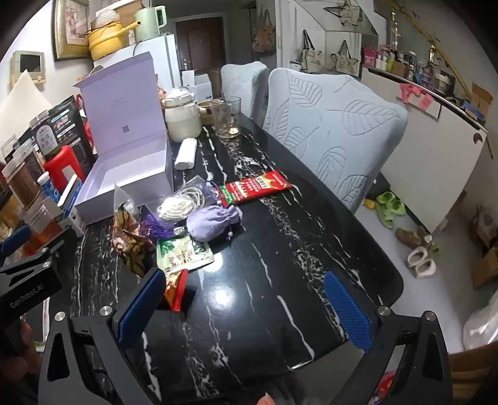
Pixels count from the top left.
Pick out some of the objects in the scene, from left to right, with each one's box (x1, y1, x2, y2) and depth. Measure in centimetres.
lavender gift box: [75, 52, 173, 225], 38.9 cm
brown gold snack wrapper: [112, 204, 154, 278], 21.3 cm
purple tassel: [141, 214, 176, 245], 28.6 cm
coiled white cable: [157, 187, 205, 222], 30.8 cm
white ceramic jar: [162, 87, 202, 142], 45.6 cm
red snack packet: [164, 269, 188, 311], 21.6 cm
white power bank: [174, 138, 197, 170], 41.3 cm
purple drawstring pouch: [186, 205, 240, 242], 26.3 cm
clear glass cup: [211, 97, 241, 138], 45.7 cm
red snack packet: [220, 171, 292, 208], 33.8 cm
light blue covered chair: [221, 61, 269, 127], 63.3 cm
light blue covered chair: [263, 68, 408, 212], 35.0 cm
green clog: [376, 203, 394, 229], 118.5 cm
green clog: [376, 191, 396, 205], 128.0 cm
green clog: [386, 198, 406, 216], 121.9 cm

